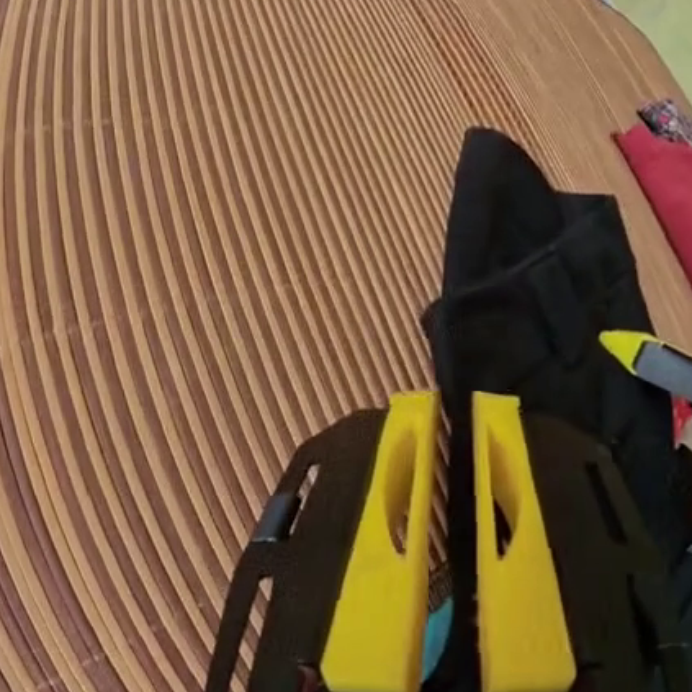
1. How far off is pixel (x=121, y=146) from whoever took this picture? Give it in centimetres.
Roughly 17.2 centimetres.
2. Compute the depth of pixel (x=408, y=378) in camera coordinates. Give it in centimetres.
Looks like 20.1 centimetres.
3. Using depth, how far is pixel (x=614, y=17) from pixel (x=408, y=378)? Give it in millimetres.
Roughly 1133 millimetres.
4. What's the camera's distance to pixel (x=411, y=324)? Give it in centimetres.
Close to 21.2 centimetres.
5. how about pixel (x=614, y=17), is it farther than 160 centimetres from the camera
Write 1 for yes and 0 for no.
0
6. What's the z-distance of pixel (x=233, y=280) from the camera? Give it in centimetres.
17.5 centimetres, roughly.
